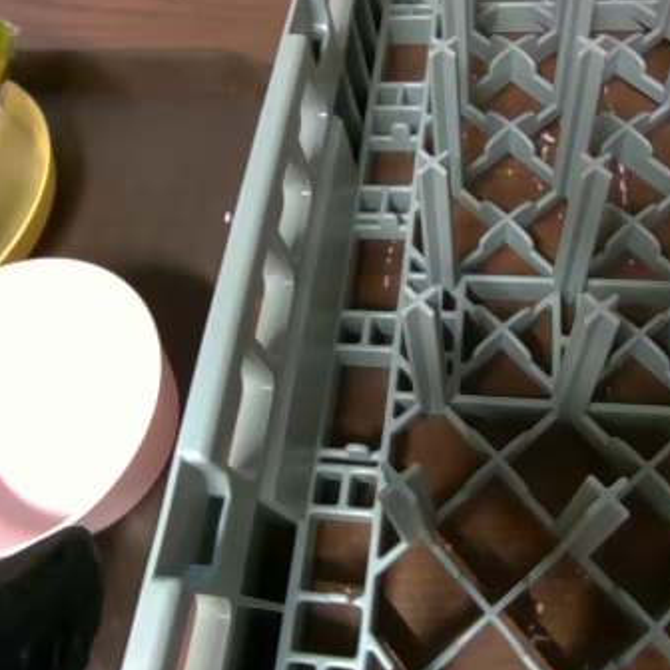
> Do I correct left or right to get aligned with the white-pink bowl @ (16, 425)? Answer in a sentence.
Aligning the TCP with the white-pink bowl @ (16, 425) requires a shift to the left.
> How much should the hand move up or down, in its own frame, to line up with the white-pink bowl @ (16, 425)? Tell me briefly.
Go 0.078 m down.
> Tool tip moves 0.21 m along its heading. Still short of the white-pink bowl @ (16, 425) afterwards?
no
